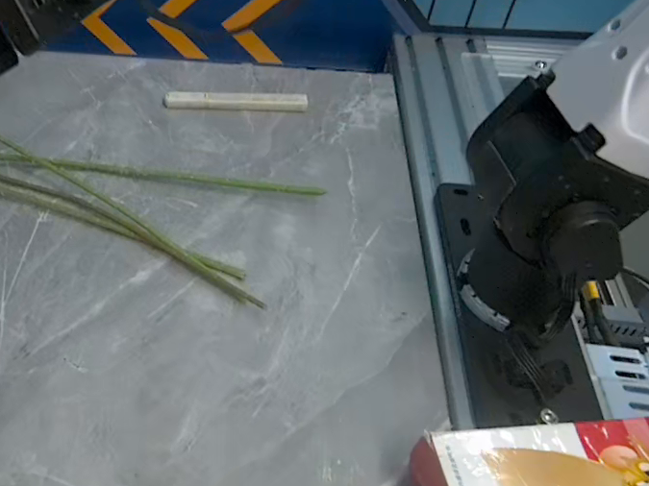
Taking 200 centimetres as the threshold, is the surface at <412, 22> beyond it from the camera? True or false?

False

From this vantage point, how far off is the surface at <345, 44>, in cm?

~72.0 centimetres

which of the surface at <138, 191> and the surface at <527, 239> does the camera see from farther away

The surface at <138, 191>

In this picture, how far from the camera is the surface at <33, 377>, in cm?

~39.6 centimetres

